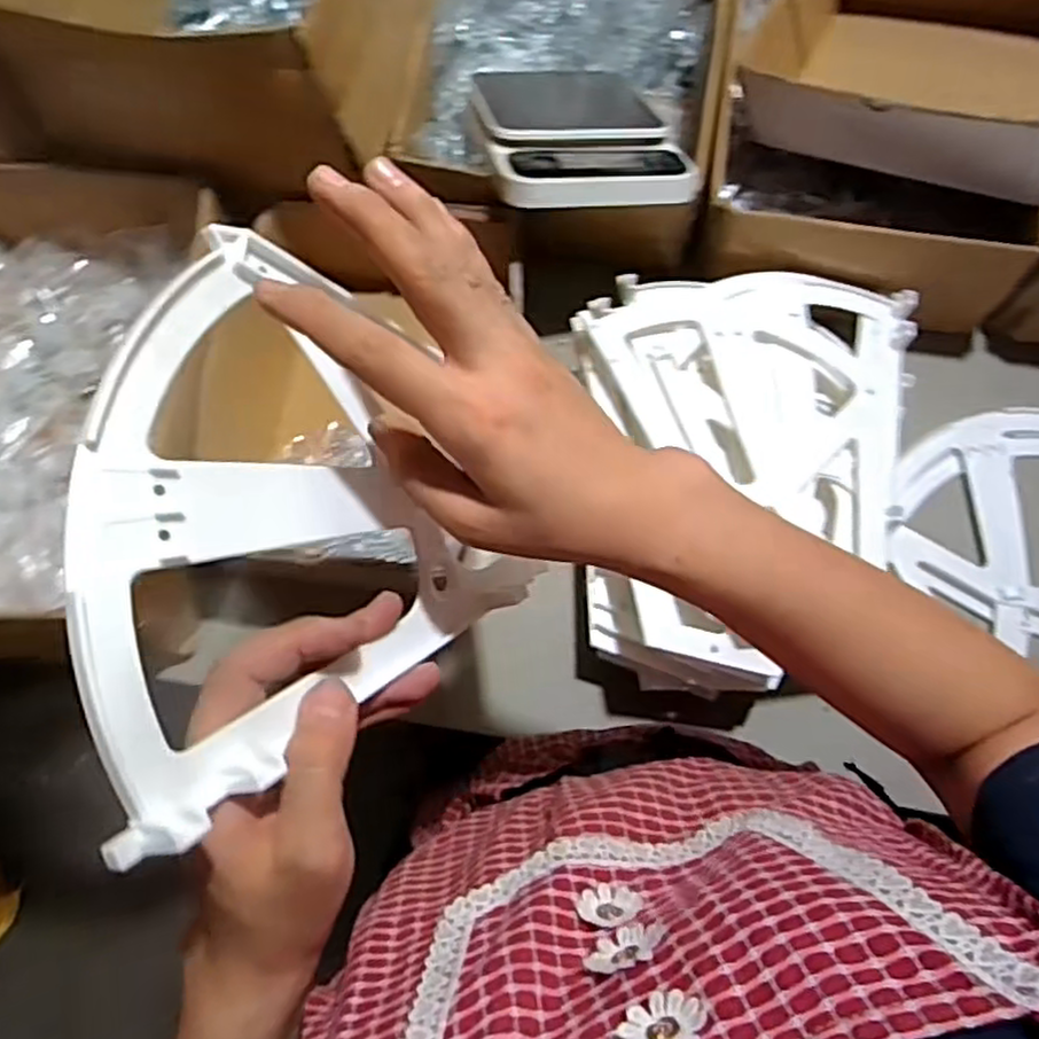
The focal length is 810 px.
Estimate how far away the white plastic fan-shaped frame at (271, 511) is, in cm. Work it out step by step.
Edge pixels: (116, 872), (529, 561)
Physical span ≈ 20.7 cm
Span in pixels = sqrt((529 - 116)^2 + (872 - 561)^2) = 517 px
Distance from the camera = focal length * physical span / span in pixels = 810 * 20.7 / 517 = 32.4 cm
